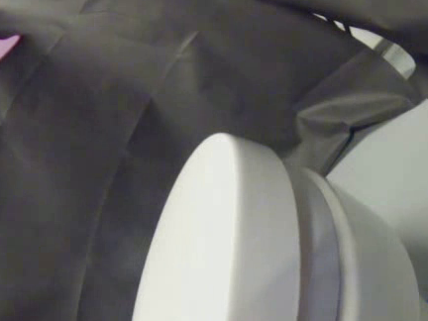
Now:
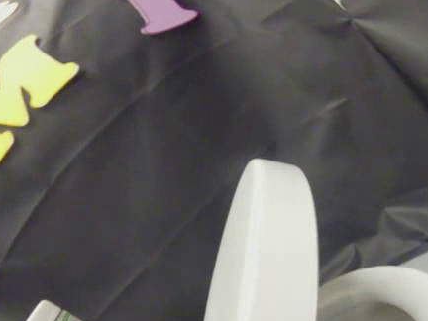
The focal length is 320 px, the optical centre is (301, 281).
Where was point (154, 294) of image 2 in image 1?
[110, 288]
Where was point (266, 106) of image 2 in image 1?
[119, 73]
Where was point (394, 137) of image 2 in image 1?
[263, 44]
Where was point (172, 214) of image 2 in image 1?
[84, 208]
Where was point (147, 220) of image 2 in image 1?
[65, 224]
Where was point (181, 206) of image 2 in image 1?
[88, 197]
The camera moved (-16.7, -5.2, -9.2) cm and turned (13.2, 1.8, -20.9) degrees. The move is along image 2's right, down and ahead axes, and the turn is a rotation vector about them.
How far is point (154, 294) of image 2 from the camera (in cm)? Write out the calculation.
Match in image 1: (110, 288)
Lens distortion: too large to triangulate
Estimated depth ≈ 97.7 cm
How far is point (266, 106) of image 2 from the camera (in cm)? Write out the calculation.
Match in image 1: (119, 73)
Lens distortion: too large to triangulate
Estimated depth ≈ 78.1 cm
